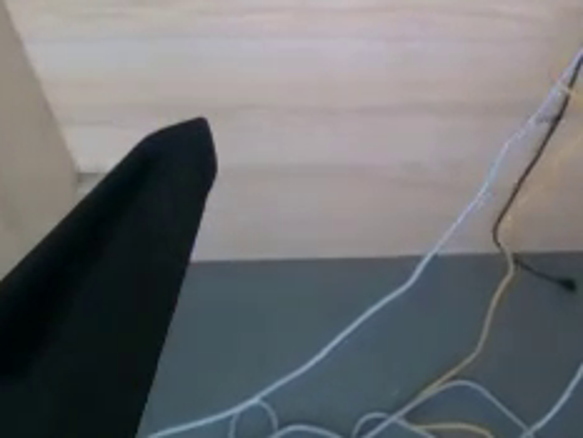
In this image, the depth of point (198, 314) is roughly 127.5 cm.
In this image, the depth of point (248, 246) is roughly 129.2 cm.
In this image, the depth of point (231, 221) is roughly 124.7 cm.
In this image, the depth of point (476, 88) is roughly 101.8 cm.
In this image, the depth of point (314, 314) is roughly 124.1 cm.
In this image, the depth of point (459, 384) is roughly 114.2 cm.
